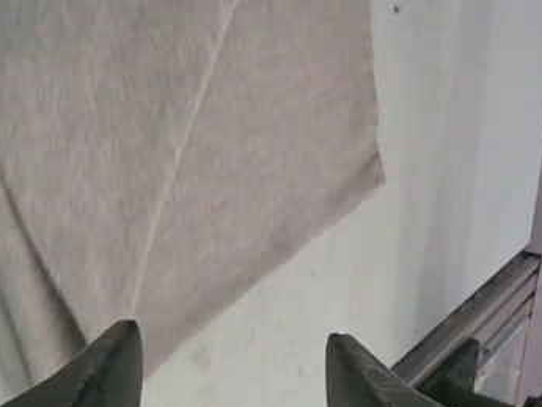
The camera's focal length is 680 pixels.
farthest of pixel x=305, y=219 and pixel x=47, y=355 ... pixel x=305, y=219
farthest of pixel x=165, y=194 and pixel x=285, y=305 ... pixel x=285, y=305
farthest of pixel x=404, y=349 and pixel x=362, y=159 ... pixel x=404, y=349
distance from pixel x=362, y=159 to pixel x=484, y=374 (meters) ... 0.396
